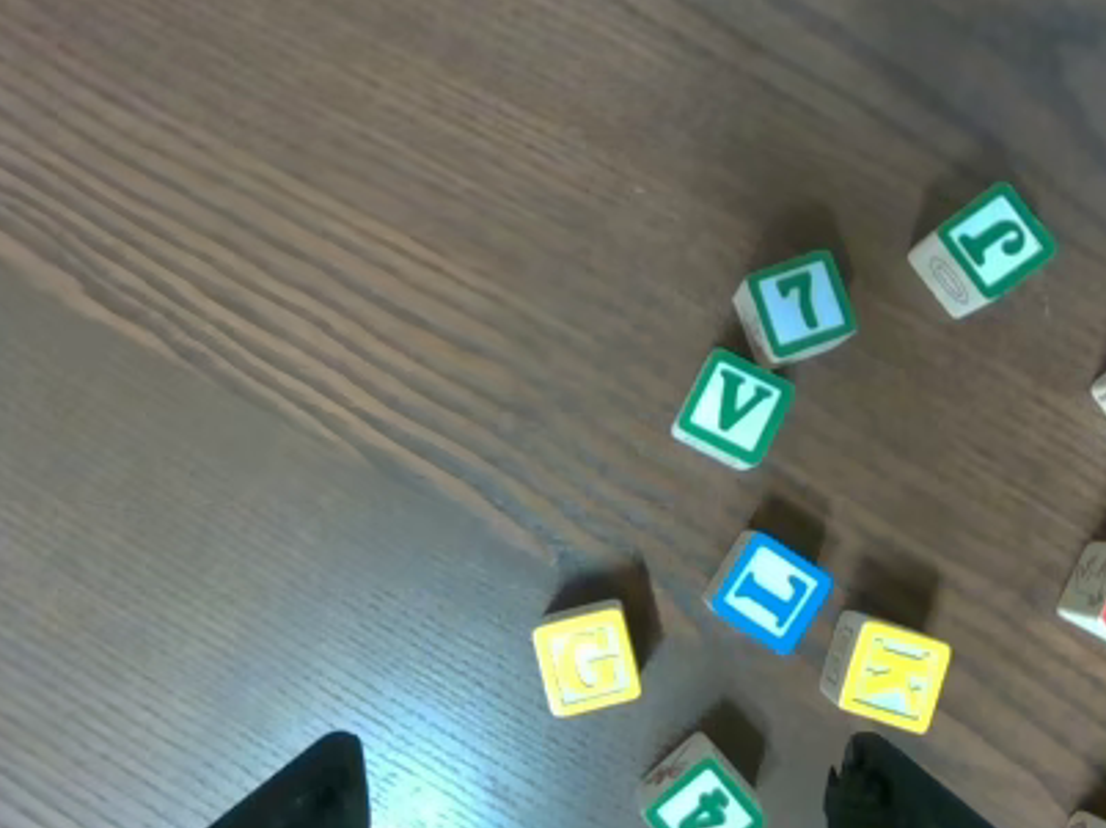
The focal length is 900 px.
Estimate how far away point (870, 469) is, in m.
0.32
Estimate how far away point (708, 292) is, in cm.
32.5
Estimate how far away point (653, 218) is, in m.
0.33
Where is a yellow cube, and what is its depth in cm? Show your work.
Position in the image: (581, 634)
Endpoints: (573, 612), (599, 707)
Span in pixels = √((599 - 573)² + (707 - 612)²) = 98 px
Real span ≈ 3.2 cm
Distance = focal length × real span / span in pixels = 900 × 3.2 / 98 = 29.4 cm
